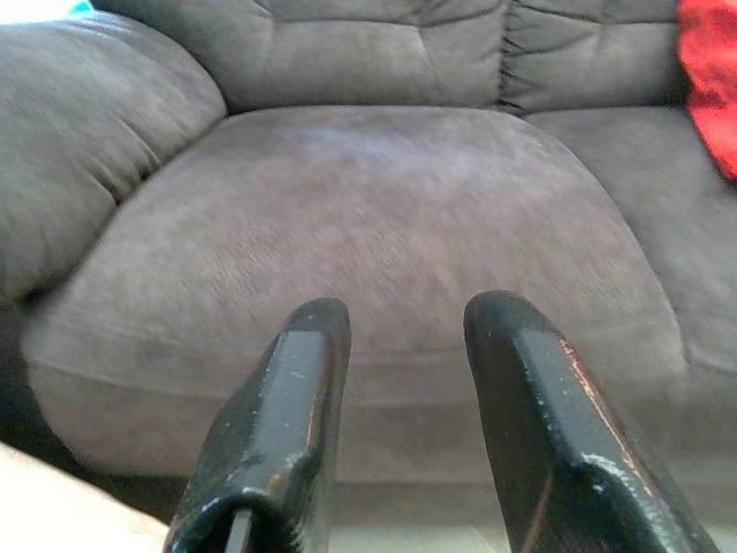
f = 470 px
**Question:** Which one's nearer, the seat cushion at pixel <381, 219> or the point at <579, 186>?
**Answer:** seat cushion at pixel <381, 219>

**Question:** Estimate how far from the lens the point at <373, 376> is. Measure in meters. Just the number.
**Answer:** 0.348

**Question:** Nearer to camera: the point at <217, 163>, or the point at <108, 235>?
**Answer:** point at <108, 235>

**Question:** From this vantage point, how far off is the point at <513, 259>, in meters? Just the number.
**Answer:** 0.371

**Question:** Find the real distance, not the image one, between the point at <108, 235> and the seat cushion at pixel <381, 219>. Measure in meters. Just the number.
**Answer:** 0.229

